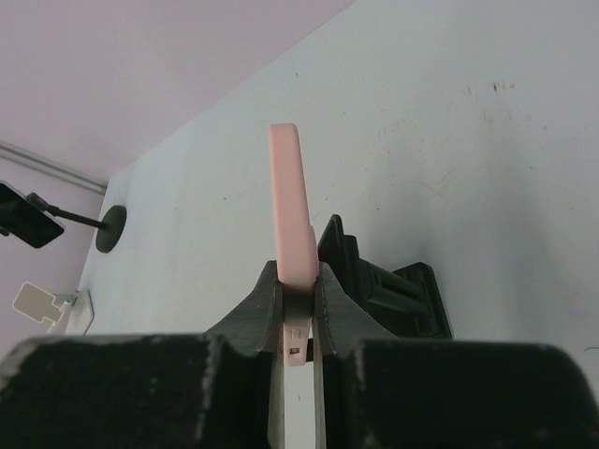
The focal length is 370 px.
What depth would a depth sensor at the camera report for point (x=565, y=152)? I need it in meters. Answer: 0.26
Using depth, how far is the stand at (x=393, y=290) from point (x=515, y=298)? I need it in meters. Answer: 0.09
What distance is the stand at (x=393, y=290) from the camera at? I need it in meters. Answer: 0.24
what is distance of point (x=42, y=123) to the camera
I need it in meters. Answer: 0.76
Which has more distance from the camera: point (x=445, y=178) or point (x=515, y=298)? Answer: point (x=445, y=178)
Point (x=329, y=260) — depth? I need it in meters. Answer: 0.21
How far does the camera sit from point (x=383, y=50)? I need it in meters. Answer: 0.42
